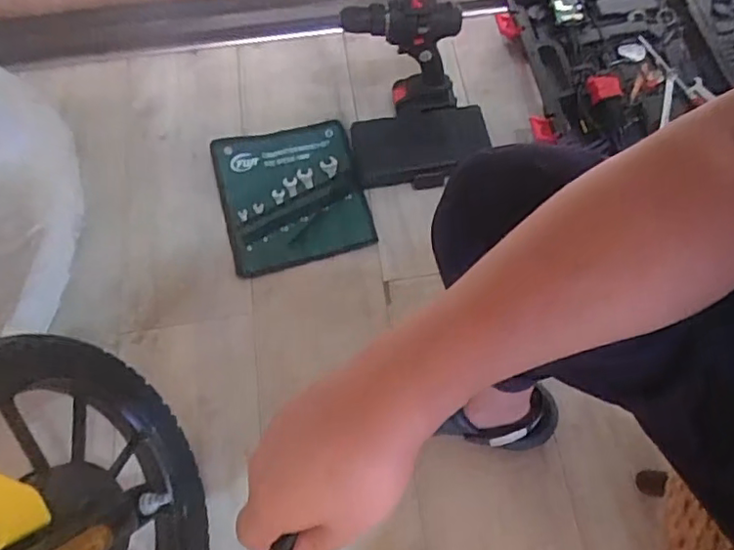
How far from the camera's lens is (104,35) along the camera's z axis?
1.087 m

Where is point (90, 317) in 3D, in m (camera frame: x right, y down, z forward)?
(-0.412, 0.067, 0.924)

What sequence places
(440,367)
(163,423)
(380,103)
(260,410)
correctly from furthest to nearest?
1. (380,103)
2. (260,410)
3. (163,423)
4. (440,367)

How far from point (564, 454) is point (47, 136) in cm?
85.6

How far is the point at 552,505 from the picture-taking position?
2.444 ft

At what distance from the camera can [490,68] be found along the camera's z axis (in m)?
1.025

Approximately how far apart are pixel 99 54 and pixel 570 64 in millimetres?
817

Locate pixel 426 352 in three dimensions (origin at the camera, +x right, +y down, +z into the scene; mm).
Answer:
(29, 38, 283)

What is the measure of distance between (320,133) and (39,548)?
2.316 ft

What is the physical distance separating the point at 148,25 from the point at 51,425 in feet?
2.251

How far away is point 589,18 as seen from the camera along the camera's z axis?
40.78 inches

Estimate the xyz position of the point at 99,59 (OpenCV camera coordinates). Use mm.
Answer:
(-466, -377, 1106)

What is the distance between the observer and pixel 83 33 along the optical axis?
1087 mm

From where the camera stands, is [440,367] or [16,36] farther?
[16,36]

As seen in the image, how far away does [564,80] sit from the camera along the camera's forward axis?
3.183 feet

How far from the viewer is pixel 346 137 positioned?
98.2 cm

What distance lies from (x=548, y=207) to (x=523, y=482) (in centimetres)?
55.0

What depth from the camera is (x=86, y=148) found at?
3.169 ft

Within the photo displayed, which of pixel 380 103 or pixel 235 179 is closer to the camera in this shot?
pixel 235 179

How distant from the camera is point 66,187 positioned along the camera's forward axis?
933 millimetres

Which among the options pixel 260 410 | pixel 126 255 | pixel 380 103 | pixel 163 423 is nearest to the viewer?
pixel 163 423

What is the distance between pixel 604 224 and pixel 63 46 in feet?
3.618

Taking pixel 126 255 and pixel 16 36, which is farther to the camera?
pixel 16 36
